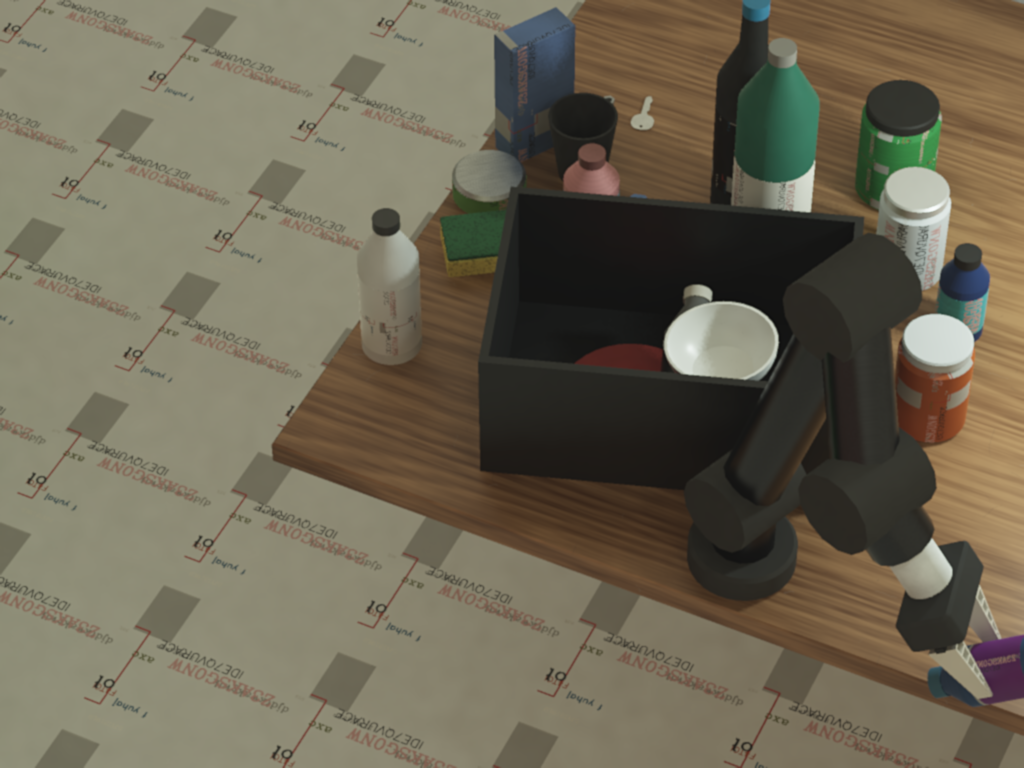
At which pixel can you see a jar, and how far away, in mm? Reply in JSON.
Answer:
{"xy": [917, 219], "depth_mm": 3500}

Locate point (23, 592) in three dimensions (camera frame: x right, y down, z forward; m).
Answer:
(-0.643, 0.274, 4.235)

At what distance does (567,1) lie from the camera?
5030mm

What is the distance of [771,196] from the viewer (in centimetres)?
350.0

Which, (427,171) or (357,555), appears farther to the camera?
(427,171)

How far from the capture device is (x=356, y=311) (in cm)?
457.8

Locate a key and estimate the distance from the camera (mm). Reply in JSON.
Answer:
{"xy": [643, 118], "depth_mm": 3778}

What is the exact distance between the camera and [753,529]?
126.28 inches

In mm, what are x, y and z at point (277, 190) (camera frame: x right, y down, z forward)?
(-346, -285, 4747)

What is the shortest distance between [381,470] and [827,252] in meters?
0.534

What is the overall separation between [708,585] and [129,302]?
1.536 meters

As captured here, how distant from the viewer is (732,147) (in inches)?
140.99

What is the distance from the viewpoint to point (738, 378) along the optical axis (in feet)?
11.047

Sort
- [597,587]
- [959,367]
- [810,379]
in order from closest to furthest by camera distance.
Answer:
[810,379], [959,367], [597,587]

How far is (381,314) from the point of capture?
3.460 meters

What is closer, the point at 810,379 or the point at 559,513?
the point at 810,379

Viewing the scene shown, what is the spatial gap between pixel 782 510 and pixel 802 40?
846 mm

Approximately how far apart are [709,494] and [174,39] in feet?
6.597

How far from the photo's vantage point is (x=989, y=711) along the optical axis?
320.7cm
